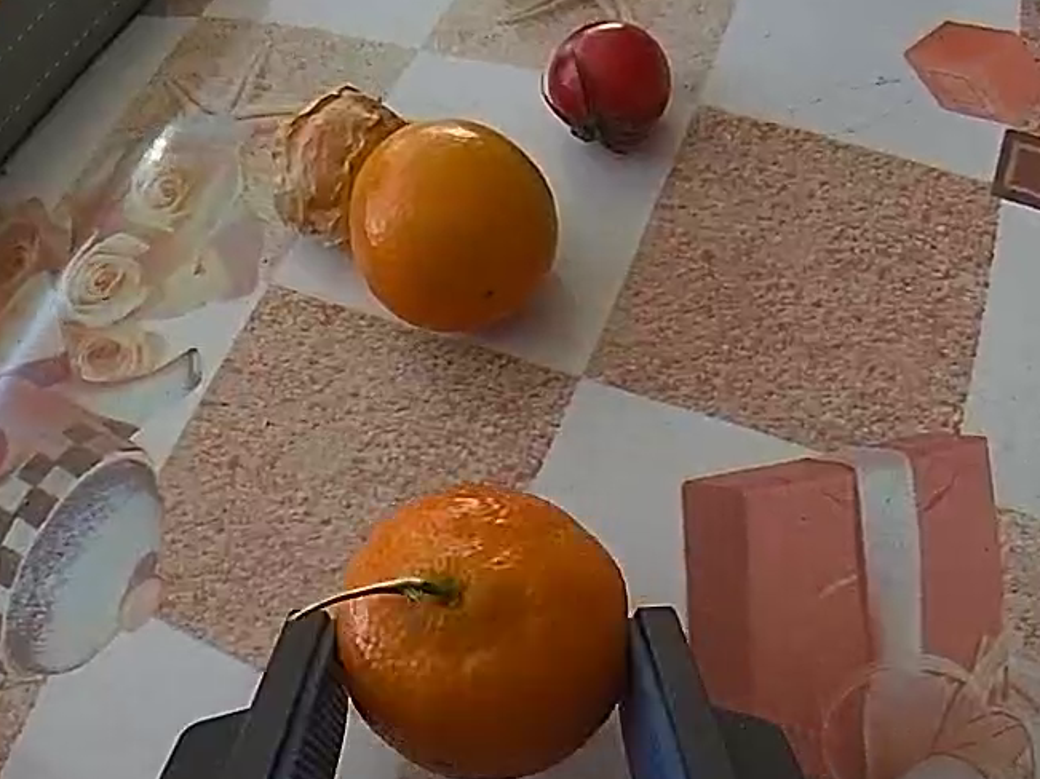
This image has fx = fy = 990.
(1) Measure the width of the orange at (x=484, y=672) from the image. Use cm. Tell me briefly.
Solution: Around 3.3 cm across.
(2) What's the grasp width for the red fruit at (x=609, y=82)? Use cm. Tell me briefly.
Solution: About 2.3 cm across.
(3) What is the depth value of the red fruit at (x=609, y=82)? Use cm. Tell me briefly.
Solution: Maybe 17.2 cm.
